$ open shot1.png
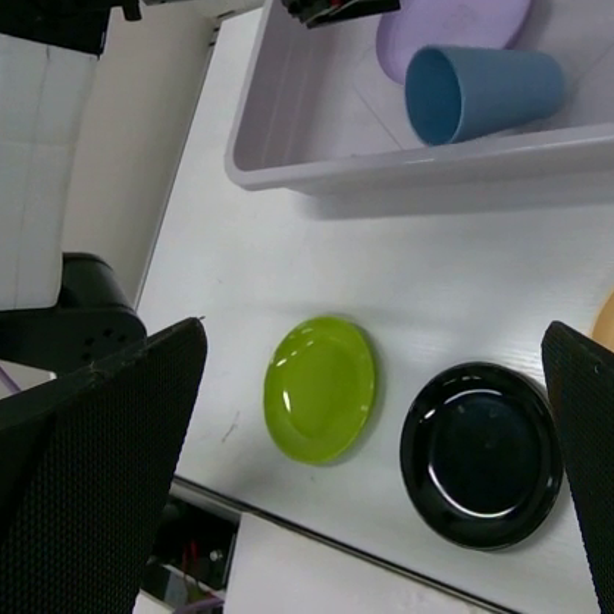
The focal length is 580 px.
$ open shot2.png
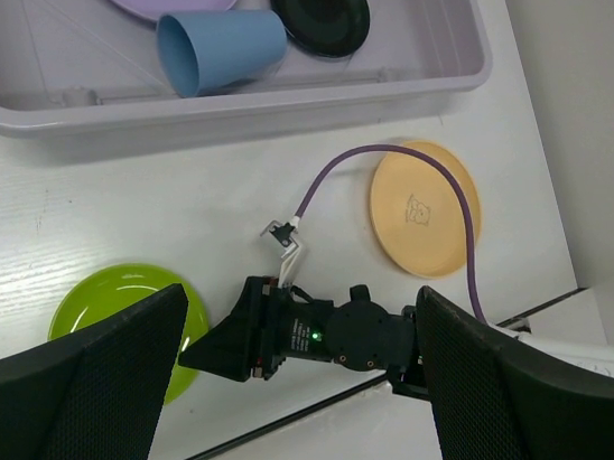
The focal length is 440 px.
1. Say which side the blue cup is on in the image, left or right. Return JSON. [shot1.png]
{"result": "right"}
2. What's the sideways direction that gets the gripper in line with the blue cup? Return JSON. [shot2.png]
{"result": "left"}
